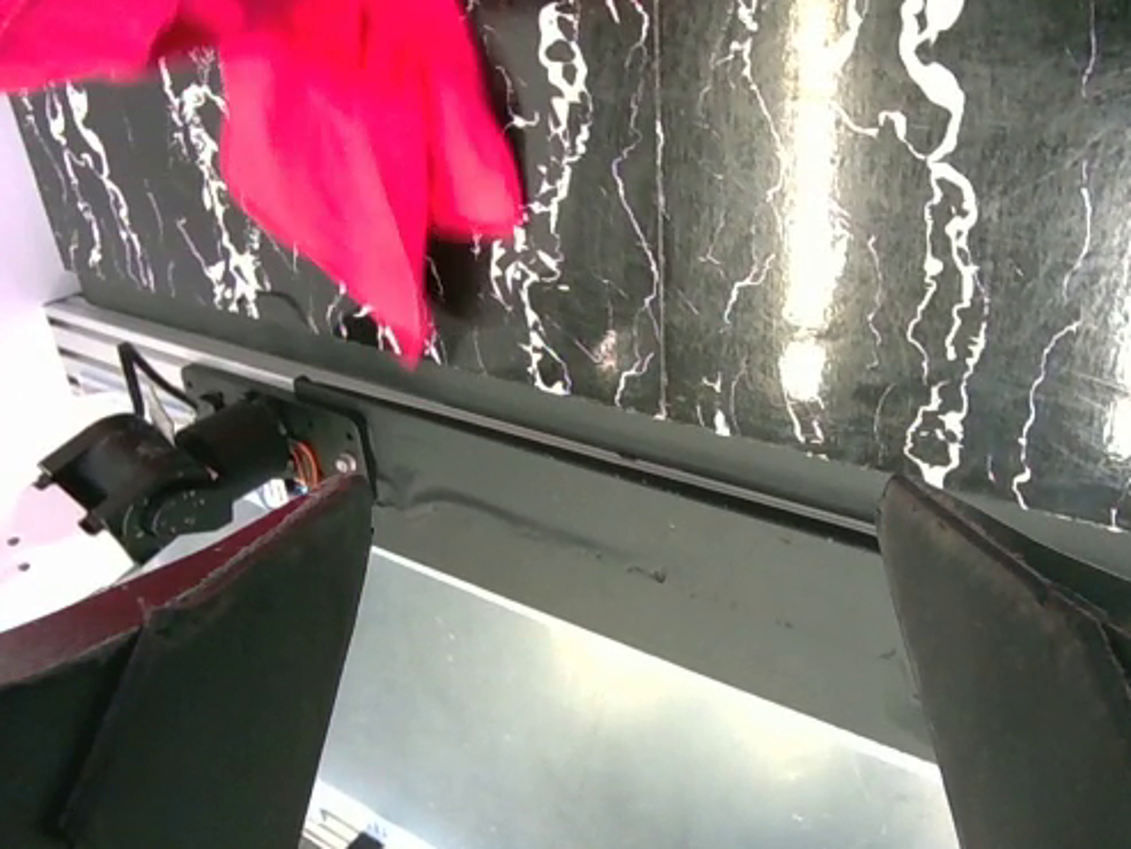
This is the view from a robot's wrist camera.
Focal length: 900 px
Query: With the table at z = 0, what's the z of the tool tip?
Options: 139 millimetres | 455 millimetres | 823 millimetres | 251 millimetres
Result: 251 millimetres
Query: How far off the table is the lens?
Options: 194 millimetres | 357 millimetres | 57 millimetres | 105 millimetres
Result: 357 millimetres
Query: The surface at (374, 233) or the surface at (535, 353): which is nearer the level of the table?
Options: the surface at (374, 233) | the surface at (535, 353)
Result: the surface at (535, 353)
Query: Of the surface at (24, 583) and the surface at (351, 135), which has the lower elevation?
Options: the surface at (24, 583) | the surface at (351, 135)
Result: the surface at (351, 135)
